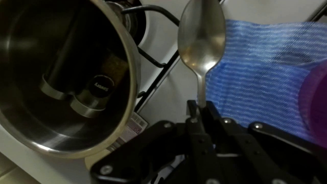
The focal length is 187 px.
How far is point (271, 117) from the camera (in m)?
0.231
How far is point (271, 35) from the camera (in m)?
0.230
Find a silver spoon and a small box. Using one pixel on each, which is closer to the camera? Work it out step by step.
Silver spoon: at (202, 46), depth ≈ 16.3 cm
Small box: at (134, 124), depth ≈ 27.0 cm
Depths: 16.3 < 27.0
Closer: silver spoon
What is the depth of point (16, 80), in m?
0.228
